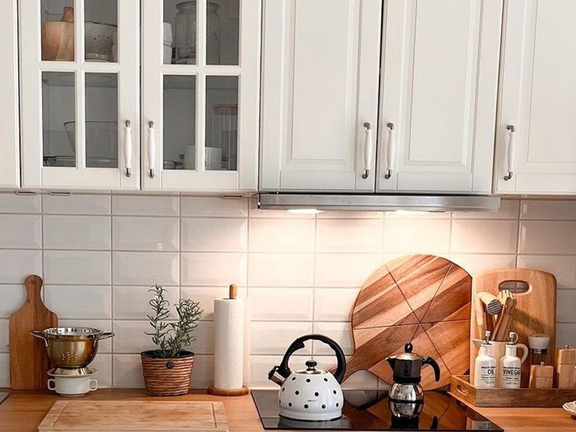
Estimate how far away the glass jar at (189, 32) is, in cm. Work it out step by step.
Edges: (194, 1), (194, 64)
True size ≈ 18.9 cm
Apparent size = 64 - 1 = 63 px
Focal length ≈ 780 px
Distance = focal length * true size / apparent size = 780 * 18.9 / 63 = 234.0 cm
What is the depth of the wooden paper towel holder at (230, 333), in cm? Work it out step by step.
Edges: (229, 285), (229, 396)
True size ≈ 37.9 cm
Apparent size = 396 - 285 = 111 px
Distance = focal length * true size / apparent size = 780 * 37.9 / 111 = 266.3 cm
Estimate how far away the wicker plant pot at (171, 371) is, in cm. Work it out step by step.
Edges: (142, 373), (192, 373)
True size ≈ 16.8 cm
Apparent size = 192 - 142 = 50 px
Distance = focal length * true size / apparent size = 780 * 16.8 / 50 = 262.1 cm
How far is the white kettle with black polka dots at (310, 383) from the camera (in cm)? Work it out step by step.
Edges: (309, 334), (309, 422)
True size ≈ 26.5 cm
Apparent size = 422 - 334 = 88 px
Distance = focal length * true size / apparent size = 780 * 26.5 / 88 = 234.9 cm
